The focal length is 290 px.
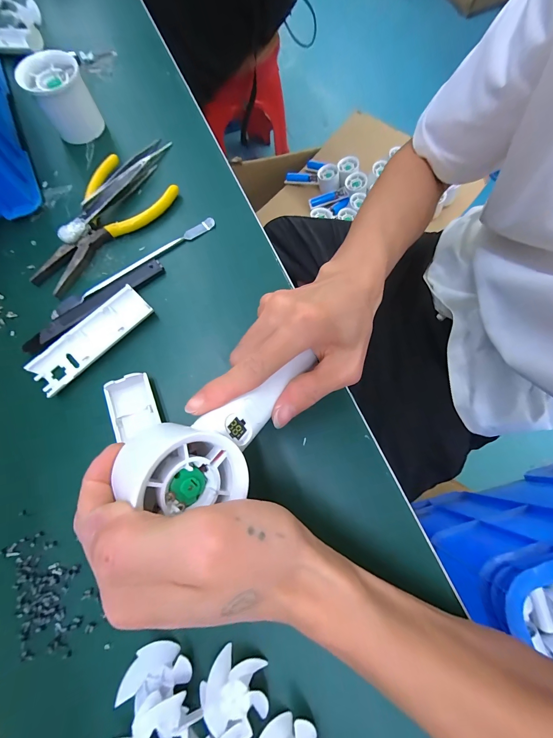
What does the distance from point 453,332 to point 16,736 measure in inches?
20.27

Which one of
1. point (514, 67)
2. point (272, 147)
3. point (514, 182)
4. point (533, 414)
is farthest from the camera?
point (272, 147)

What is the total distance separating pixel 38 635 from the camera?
7.88 inches

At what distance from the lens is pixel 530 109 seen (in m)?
0.196

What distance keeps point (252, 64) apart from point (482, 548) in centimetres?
114.3

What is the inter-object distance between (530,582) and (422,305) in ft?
1.085

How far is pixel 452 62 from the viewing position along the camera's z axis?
1515 mm

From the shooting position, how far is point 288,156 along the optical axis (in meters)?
0.838

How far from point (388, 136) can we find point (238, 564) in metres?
1.173

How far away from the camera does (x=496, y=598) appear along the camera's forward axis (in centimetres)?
30.8

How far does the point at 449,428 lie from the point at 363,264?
299 mm

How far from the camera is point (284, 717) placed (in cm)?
18.8

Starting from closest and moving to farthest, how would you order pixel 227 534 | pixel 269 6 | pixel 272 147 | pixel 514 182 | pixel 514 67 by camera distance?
pixel 227 534 → pixel 514 67 → pixel 514 182 → pixel 269 6 → pixel 272 147

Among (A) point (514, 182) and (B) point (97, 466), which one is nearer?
(B) point (97, 466)

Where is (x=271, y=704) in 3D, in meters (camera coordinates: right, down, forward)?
(-0.003, 0.206, 0.192)

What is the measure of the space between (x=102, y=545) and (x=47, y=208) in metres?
0.334

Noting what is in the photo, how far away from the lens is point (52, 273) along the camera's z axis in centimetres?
26.4

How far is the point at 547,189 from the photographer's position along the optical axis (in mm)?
208

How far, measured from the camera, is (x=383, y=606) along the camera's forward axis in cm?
15.0

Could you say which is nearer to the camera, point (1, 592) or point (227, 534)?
point (227, 534)

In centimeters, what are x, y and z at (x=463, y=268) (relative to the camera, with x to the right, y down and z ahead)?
(24.3, -13.4, 37.3)

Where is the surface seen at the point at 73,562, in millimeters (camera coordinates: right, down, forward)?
(-142, 133, 211)
